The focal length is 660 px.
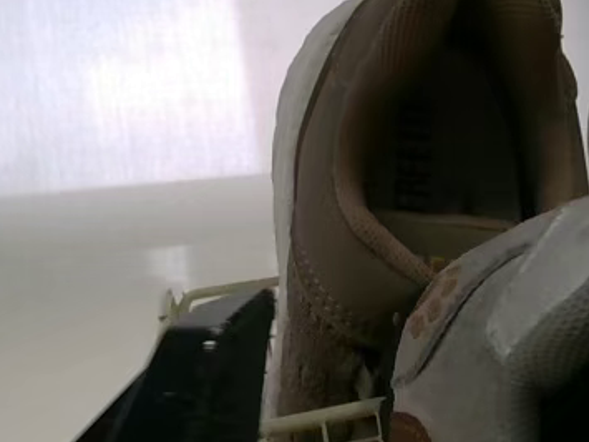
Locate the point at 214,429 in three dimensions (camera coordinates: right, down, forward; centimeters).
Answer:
(-0.9, 2.3, 7.4)

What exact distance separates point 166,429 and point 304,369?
0.108 m

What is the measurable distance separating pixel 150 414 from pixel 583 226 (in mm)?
57

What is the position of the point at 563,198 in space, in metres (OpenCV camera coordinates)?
(0.071, -0.006, 0.167)

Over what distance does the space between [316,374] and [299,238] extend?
0.119 ft

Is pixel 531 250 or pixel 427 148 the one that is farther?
pixel 427 148

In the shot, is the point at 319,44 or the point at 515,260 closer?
the point at 515,260

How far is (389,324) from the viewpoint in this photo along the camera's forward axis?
0.156m

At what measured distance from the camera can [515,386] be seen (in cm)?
8.1

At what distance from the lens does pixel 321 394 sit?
0.556 feet

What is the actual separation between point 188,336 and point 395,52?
0.335 feet

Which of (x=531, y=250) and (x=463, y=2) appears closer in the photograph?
(x=531, y=250)

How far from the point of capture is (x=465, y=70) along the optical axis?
6.83 inches

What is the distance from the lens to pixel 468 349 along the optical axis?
91 mm

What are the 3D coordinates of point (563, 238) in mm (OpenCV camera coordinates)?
(35, 2, 82)

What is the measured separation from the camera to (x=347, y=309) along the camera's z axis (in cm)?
15.8

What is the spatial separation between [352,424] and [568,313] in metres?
0.092

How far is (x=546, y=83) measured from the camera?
16.8 cm

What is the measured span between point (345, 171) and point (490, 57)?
0.164ft

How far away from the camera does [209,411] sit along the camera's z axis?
0.235 feet

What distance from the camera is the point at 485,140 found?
0.174 m
